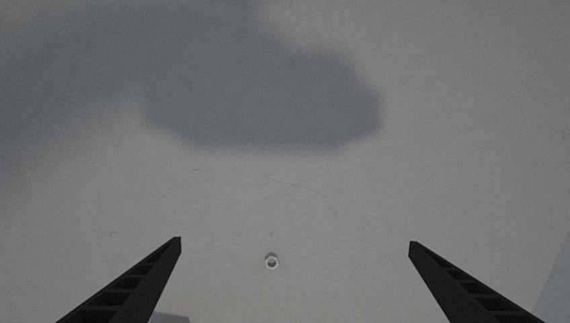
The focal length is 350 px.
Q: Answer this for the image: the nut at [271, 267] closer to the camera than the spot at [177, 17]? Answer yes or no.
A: Yes.
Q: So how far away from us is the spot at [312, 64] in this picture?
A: Depth: 31.5 centimetres.
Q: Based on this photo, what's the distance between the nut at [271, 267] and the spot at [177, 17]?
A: That's roughly 23.4 centimetres.
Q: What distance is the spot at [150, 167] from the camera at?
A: Somewhere near 29.2 centimetres.
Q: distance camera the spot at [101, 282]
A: Close to 27.3 centimetres.
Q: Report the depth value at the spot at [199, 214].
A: Estimated at 28.6 centimetres.
